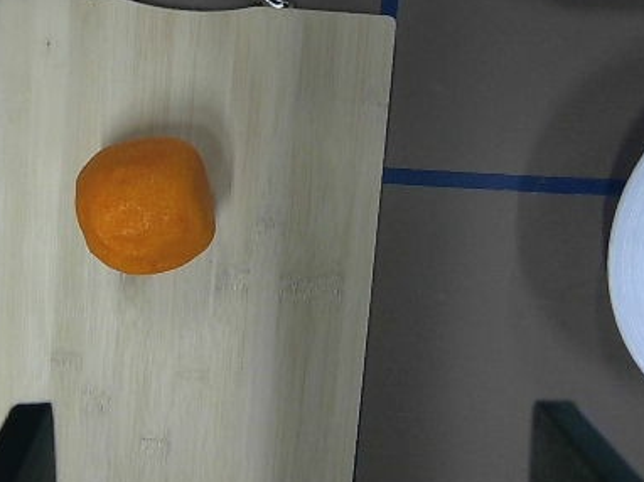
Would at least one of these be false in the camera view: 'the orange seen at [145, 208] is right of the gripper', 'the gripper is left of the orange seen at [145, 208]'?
Yes.

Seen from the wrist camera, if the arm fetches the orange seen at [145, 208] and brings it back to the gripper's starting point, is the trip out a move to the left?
Yes.

